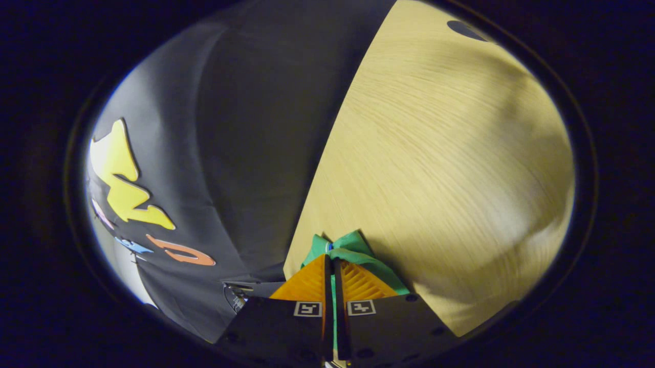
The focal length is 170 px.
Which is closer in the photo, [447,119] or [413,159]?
[447,119]

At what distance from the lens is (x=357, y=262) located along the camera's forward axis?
11.8cm

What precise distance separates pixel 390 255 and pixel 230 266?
696 mm

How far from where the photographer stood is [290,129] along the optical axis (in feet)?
0.735

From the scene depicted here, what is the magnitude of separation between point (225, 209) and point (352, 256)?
0.297 m

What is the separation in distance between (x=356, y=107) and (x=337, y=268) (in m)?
0.186

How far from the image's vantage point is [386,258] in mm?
125

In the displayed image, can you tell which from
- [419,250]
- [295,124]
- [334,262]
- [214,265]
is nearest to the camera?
[419,250]

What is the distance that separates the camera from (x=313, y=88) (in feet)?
0.608

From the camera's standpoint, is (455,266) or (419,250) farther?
(419,250)

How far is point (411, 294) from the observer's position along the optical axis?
2.43 inches

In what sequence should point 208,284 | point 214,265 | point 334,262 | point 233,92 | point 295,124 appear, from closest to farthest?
point 334,262, point 233,92, point 295,124, point 214,265, point 208,284

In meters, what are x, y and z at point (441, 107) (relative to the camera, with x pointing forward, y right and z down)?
(0.077, 0.074, -0.060)

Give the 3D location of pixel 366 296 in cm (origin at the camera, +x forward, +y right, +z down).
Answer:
(7.5, 2.2, 7.1)

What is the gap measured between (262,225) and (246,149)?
0.233 meters

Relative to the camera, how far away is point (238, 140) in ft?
0.681

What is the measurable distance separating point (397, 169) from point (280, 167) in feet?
0.670

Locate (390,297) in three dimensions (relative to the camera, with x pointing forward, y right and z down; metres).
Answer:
(0.063, 0.032, 0.064)

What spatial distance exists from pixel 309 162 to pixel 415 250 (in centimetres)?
23.0

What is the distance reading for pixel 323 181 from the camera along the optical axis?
0.248 meters

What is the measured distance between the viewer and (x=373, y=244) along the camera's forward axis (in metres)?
0.141

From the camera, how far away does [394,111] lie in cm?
11.8
